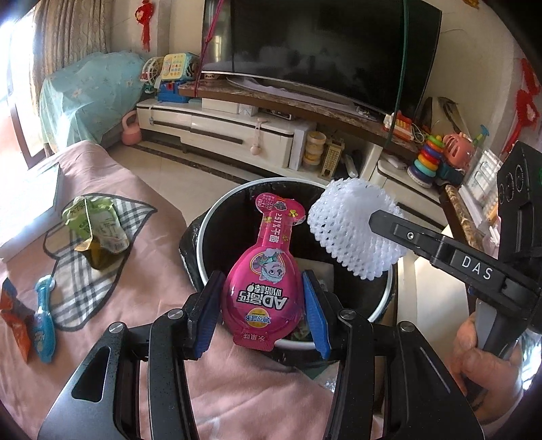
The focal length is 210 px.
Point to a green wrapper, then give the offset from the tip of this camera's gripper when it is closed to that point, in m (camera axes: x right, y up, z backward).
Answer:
(95,230), offset (-0.172, 0.026, -0.038)

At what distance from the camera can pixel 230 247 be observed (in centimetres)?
25.0

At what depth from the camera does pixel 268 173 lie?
3.540ft

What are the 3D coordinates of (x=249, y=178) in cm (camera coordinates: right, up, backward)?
(-6.0, 23.5, -110.2)

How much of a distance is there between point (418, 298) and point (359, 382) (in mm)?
788

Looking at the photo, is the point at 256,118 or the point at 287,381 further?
the point at 256,118

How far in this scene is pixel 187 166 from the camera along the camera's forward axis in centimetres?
114.6

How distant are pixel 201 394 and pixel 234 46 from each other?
134.2 cm

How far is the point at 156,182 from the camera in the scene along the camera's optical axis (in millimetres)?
1034

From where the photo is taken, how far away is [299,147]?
2.990 ft

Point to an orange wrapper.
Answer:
(14,318)

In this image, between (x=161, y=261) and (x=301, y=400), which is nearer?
(x=301, y=400)

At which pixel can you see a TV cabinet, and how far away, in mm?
(237, 132), 973 mm

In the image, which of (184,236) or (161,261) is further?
(184,236)

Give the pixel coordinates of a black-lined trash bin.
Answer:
(207, 244)

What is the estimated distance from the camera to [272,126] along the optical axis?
896 mm

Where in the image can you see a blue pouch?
(44, 322)

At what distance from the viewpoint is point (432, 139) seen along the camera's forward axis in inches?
23.66

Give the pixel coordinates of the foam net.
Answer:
[352, 227]

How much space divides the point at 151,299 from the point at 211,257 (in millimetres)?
71

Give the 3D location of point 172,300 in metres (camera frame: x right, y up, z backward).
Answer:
(-0.076, -0.067, -0.161)

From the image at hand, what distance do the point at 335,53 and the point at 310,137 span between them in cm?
45.4

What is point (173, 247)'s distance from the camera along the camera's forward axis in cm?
20.5
